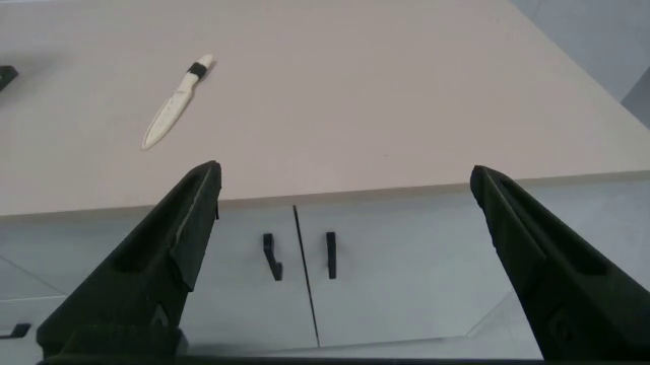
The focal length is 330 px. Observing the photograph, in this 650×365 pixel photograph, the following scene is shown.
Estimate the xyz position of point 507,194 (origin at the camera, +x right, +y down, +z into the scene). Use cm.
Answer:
(5.9, 0.4, 10.6)

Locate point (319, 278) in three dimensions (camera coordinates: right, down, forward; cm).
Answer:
(-0.7, 15.7, 54.5)

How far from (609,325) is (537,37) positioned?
2.138ft

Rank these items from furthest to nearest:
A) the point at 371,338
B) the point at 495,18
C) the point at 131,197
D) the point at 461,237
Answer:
the point at 371,338
the point at 495,18
the point at 461,237
the point at 131,197

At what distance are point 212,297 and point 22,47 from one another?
1.842 feet

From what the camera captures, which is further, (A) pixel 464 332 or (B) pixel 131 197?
(A) pixel 464 332

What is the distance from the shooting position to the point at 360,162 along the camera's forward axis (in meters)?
0.394

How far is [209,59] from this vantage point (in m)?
0.524

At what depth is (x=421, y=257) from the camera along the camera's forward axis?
50.7cm

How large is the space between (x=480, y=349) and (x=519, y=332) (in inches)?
4.84

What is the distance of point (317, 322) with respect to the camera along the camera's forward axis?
2.342ft

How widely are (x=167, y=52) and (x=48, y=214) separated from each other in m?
0.331

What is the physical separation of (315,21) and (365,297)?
0.527 m

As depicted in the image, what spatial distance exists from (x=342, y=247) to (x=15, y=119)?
1.612 feet

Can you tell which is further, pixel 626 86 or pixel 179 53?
pixel 626 86

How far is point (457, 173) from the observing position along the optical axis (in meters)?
0.378

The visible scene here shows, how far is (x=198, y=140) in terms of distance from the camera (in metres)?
0.425

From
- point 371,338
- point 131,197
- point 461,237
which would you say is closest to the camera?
point 131,197

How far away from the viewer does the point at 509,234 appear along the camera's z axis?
9.9 cm

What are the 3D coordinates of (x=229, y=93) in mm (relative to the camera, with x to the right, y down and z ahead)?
(-139, -131, 486)

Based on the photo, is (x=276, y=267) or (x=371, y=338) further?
(x=371, y=338)

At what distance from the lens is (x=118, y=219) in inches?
14.94

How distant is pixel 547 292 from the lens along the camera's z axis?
8.3 centimetres
